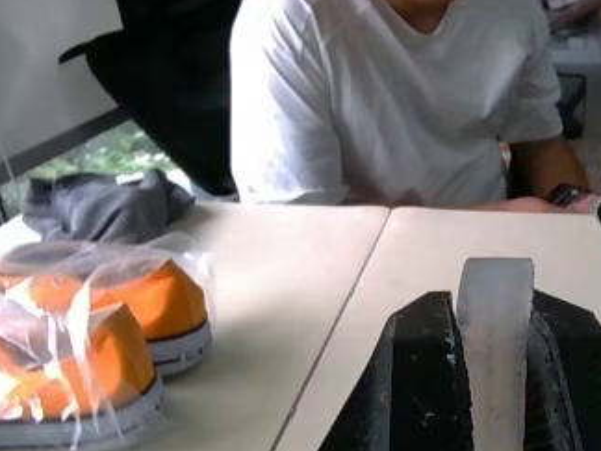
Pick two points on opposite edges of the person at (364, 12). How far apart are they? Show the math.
True size ≈ 40.6 cm
Endpoints: (240, 12), (542, 12)
Size in pixels = 542 - 240 = 302 px
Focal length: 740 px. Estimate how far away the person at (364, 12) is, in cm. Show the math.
Distance = focal length * true size / size in pixels = 740 * 40.6 / 302 = 99.5 cm
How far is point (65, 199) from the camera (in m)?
0.674
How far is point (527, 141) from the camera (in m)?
1.110
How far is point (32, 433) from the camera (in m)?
0.415
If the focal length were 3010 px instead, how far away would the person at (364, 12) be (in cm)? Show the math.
Distance = focal length * true size / size in pixels = 3010 * 40.6 / 302 = 404.7 cm
